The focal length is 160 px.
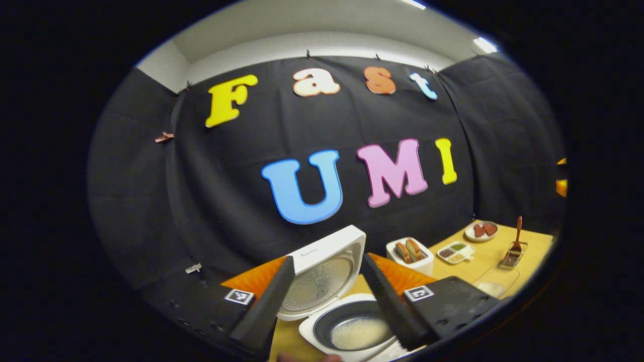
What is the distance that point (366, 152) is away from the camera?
684mm

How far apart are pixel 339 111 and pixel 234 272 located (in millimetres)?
1015

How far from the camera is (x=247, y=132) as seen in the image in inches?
24.91

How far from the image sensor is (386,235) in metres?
0.671

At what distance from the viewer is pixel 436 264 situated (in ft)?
1.528

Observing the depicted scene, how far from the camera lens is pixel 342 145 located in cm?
68.3

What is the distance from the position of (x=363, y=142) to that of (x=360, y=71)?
0.535m

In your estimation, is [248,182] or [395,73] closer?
[248,182]

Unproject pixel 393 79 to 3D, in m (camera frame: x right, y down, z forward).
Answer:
(0.440, -0.732, 0.736)

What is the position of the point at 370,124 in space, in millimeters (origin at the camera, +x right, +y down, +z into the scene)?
(228, -313, 696)

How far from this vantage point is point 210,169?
1.962 feet

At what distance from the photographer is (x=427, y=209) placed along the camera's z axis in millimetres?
694

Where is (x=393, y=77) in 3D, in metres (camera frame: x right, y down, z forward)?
(0.451, -0.758, 0.738)

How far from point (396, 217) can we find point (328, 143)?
0.498 metres

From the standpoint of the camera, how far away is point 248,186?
0.621 meters

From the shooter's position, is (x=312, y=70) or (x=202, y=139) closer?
(x=202, y=139)

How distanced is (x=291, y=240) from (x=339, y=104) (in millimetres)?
735

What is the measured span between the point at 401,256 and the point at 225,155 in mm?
835

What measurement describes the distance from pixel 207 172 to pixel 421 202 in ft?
3.384

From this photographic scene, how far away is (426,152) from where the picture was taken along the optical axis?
720 millimetres
